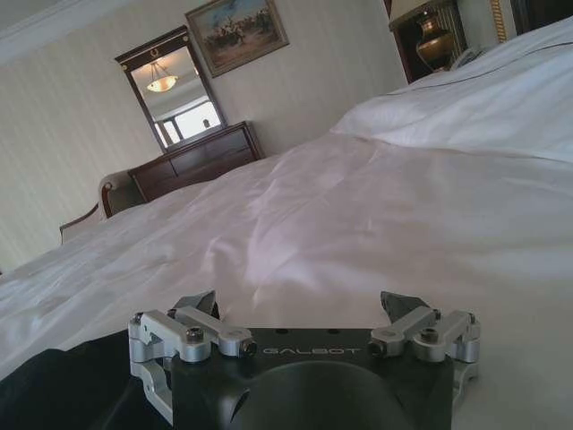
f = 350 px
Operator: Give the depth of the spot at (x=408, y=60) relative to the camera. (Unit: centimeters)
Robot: Its depth is about 313.0 cm.
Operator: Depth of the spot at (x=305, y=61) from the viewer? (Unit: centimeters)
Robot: Somewhere near 326.9 cm.
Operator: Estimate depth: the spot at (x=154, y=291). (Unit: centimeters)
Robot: About 39.2 cm from the camera.
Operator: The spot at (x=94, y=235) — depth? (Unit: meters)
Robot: I'd say 1.244 m.
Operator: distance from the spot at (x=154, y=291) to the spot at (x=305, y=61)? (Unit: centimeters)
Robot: About 328.8 cm.
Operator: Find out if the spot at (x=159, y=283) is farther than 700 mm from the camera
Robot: no
